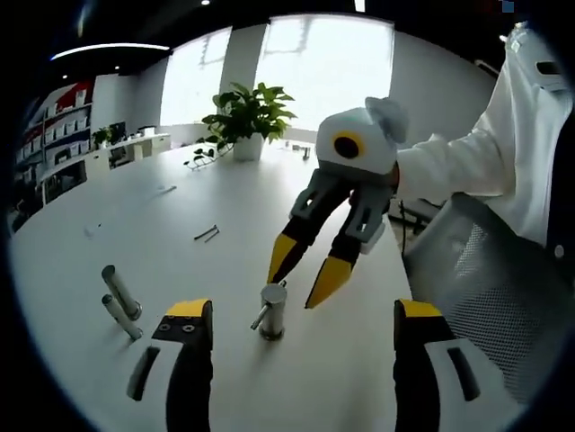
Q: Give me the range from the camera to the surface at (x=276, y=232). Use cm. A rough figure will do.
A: Depth: 33 centimeters.
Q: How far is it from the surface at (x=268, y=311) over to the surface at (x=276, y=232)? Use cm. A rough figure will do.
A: Straight line: 20 centimeters.
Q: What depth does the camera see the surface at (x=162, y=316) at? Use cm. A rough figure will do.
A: About 14 centimeters from the camera.
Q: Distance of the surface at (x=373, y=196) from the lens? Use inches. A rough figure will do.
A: About 7 inches.
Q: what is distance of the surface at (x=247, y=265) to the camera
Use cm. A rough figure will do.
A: Somewhere near 25 centimeters.
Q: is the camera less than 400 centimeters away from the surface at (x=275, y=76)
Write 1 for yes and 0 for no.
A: 1
